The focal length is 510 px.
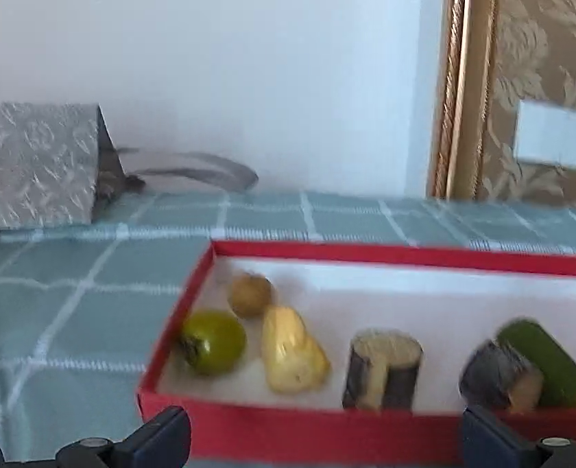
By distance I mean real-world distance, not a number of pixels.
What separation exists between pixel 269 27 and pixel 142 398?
653mm

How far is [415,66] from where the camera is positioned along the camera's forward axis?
0.757 m

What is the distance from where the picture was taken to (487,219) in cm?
58.8

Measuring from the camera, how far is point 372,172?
2.639 ft

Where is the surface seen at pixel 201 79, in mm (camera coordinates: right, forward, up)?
(-131, 745, 233)

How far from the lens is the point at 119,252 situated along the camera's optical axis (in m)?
0.424

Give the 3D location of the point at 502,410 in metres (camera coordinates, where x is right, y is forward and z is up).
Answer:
(0.097, 0.209, -0.079)

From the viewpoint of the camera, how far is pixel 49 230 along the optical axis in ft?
1.545

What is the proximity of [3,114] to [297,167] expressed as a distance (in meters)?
0.458

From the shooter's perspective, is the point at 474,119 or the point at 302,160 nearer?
the point at 474,119

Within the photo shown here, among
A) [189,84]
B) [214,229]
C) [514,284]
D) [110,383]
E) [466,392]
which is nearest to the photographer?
[466,392]

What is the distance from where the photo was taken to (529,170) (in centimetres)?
72.6

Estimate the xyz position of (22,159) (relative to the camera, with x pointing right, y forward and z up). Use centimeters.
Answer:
(-26.3, 45.8, 7.9)

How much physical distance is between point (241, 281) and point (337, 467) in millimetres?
139

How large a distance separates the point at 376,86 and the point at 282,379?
2.026 feet

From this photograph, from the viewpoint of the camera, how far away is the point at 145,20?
27.92 inches

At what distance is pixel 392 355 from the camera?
0.222 meters

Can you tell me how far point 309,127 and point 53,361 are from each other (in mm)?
586

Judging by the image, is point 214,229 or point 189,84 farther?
point 189,84

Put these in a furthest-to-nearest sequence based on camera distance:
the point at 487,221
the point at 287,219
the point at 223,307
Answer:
1. the point at 487,221
2. the point at 287,219
3. the point at 223,307

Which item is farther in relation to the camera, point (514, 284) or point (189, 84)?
point (189, 84)

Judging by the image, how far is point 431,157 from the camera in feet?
2.322

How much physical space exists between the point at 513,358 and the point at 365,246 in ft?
0.530
